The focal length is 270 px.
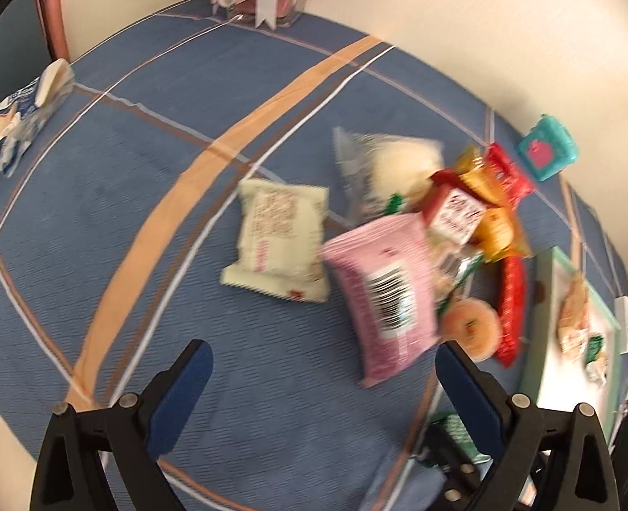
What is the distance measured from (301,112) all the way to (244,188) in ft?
0.35

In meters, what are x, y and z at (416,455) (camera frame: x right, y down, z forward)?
(0.072, 0.141, 0.146)

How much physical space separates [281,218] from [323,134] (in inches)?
4.27

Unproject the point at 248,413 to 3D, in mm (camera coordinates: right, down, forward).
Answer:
(-40, 94, 142)

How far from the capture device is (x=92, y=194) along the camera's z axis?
16.7 centimetres

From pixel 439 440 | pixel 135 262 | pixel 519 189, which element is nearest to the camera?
pixel 439 440

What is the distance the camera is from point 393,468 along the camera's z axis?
142 millimetres

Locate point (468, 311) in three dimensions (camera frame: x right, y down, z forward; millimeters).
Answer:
(109, 39, 168)

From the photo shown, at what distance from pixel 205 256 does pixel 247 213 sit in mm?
40

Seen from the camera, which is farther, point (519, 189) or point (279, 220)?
point (519, 189)

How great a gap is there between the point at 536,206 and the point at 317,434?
0.37 m

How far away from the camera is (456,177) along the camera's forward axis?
0.16 meters

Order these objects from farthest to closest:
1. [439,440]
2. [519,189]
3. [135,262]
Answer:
[519,189], [135,262], [439,440]

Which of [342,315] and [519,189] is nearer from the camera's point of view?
[342,315]

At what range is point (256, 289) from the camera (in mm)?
161

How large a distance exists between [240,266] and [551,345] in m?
0.27

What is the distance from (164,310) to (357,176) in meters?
0.17

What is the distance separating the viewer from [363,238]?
0.13m

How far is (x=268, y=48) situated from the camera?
0.28 metres

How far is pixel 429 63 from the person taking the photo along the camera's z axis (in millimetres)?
353

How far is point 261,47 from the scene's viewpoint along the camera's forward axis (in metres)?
0.28

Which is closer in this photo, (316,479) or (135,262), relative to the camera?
(316,479)

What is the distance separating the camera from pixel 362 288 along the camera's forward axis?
0.414ft
